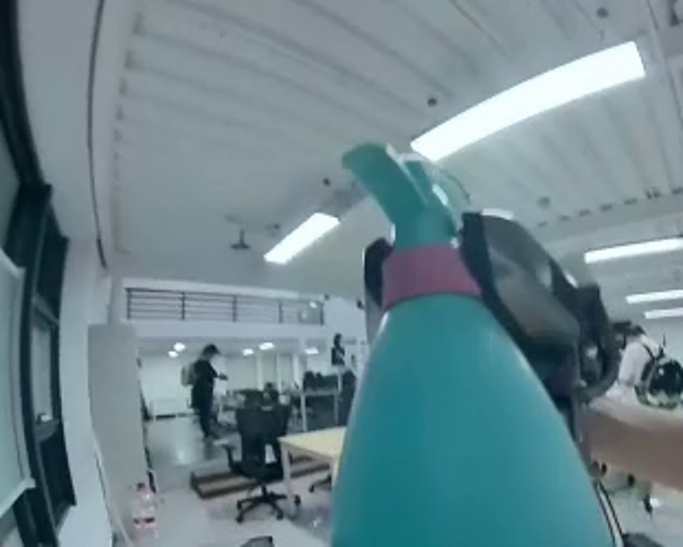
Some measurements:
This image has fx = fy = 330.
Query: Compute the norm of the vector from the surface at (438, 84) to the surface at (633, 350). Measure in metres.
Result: 2.50
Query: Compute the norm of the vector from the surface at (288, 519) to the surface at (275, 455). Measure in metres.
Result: 0.61
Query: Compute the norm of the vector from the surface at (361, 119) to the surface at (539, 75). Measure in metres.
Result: 1.22
